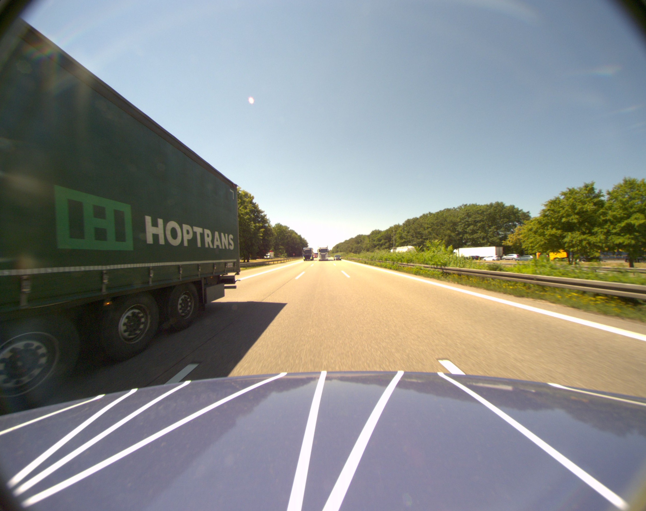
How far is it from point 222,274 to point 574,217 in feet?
130

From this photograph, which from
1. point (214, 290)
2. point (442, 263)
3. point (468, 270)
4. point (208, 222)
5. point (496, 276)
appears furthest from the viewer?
point (442, 263)

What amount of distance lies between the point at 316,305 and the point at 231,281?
9.84 feet

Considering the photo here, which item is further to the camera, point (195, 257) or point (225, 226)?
point (225, 226)

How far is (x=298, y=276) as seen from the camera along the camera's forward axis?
17.5m

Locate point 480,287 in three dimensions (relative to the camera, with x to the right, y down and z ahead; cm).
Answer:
(657, 122, 957)

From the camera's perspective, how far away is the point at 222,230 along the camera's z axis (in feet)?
21.5

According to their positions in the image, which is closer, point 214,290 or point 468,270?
point 214,290

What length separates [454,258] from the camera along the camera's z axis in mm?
13886

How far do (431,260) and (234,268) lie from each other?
1235 cm

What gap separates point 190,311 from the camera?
5.15 metres

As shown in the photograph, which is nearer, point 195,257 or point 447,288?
point 195,257

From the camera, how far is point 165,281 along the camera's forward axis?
417 centimetres

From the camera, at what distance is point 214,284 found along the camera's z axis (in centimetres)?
721

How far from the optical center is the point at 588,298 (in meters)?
6.43

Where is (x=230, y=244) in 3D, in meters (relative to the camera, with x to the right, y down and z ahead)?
(-2.96, -0.43, 7.17)

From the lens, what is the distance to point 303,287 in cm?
1151

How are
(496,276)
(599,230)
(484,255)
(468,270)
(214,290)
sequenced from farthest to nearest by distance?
1. (484,255)
2. (599,230)
3. (468,270)
4. (496,276)
5. (214,290)

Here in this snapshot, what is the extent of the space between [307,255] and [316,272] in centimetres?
4202

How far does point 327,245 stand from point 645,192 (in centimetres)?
5090

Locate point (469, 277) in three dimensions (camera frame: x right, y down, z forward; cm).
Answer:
(675, 89, 1052)

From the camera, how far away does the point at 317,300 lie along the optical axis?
8.27m

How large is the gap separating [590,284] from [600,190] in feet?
114
